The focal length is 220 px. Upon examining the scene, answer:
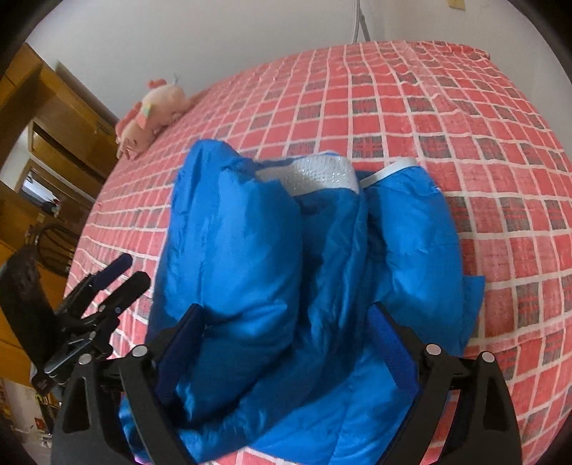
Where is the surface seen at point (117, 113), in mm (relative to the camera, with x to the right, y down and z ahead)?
(-1388, -1075, 1170)

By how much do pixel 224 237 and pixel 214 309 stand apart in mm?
37

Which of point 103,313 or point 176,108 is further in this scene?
point 176,108

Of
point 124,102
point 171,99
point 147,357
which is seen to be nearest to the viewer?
point 147,357

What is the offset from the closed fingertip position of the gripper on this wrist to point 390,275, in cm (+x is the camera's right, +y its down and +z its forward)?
(6.7, -1.5, 0.2)

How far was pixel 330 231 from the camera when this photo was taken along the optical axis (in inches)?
4.93

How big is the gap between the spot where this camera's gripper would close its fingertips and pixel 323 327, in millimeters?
29

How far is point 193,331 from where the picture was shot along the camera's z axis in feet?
0.304

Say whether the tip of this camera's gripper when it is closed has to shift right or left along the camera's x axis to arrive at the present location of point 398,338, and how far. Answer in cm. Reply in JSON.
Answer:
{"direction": "right", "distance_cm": 4.5}

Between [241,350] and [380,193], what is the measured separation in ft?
0.470

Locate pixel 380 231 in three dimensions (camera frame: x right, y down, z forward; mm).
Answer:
(67, -9, 145)

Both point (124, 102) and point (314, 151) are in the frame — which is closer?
point (314, 151)

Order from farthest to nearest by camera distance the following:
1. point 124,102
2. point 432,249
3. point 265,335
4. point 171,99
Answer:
point 124,102 > point 171,99 > point 432,249 > point 265,335

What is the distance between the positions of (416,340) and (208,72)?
1374 mm

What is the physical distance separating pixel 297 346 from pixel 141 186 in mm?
566

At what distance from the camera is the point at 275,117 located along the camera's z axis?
35.2 centimetres

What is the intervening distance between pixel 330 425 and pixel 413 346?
0.289 ft

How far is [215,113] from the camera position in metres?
0.471

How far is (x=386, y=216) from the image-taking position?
0.475 feet

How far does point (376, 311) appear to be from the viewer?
0.098 metres

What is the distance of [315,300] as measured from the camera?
0.113 m

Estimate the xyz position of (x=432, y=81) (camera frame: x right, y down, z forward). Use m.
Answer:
(0.276, -0.304, 0.256)

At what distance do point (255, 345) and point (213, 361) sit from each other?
0.022 meters

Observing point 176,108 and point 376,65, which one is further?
point 176,108

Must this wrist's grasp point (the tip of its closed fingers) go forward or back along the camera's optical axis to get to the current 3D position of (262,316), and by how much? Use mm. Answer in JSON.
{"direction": "back", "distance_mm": 31}

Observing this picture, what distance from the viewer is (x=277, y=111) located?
36.1 centimetres

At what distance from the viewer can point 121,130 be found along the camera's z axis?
1.679ft
